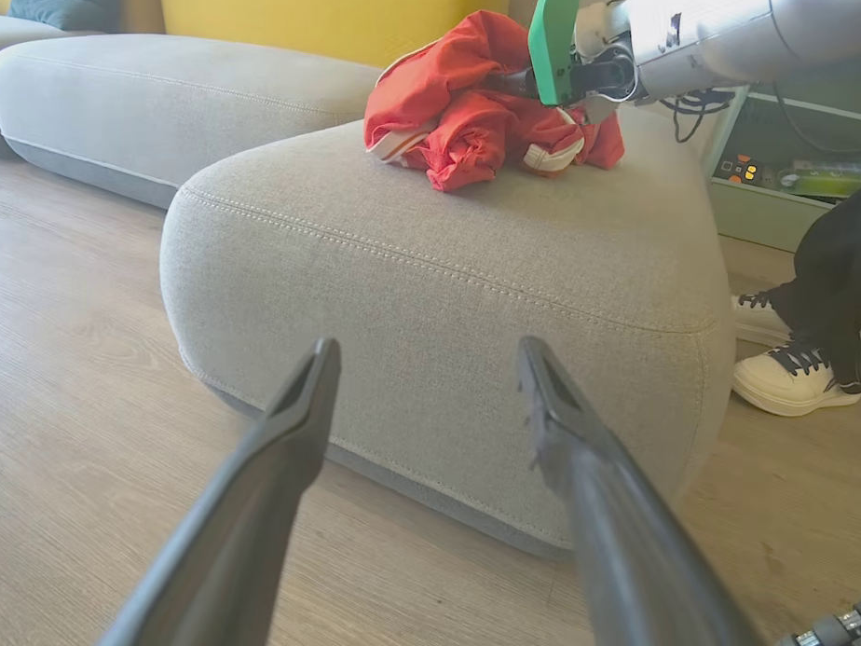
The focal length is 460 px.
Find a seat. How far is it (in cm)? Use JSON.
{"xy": [444, 272], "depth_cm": 37.1}
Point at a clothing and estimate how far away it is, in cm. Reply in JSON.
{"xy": [483, 115], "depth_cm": 39.8}
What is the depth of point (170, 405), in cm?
65.0
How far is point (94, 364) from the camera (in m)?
0.698
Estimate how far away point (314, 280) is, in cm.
40.9
